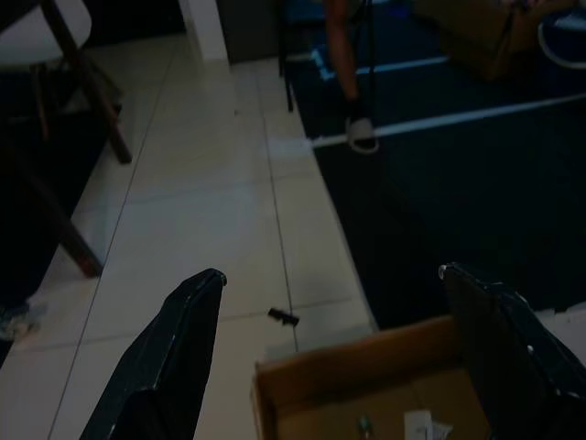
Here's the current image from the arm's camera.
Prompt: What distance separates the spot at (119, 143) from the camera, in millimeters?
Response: roughly 1400 mm

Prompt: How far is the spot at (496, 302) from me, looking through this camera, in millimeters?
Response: roughly 83 mm

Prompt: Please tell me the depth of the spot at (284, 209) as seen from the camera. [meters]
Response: roughly 1.183 m

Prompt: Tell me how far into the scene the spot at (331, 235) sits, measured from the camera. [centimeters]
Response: roughly 108.9 cm

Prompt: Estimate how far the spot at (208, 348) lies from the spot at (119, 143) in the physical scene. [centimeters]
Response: roughly 149.5 cm

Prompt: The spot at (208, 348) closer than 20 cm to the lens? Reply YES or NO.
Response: YES

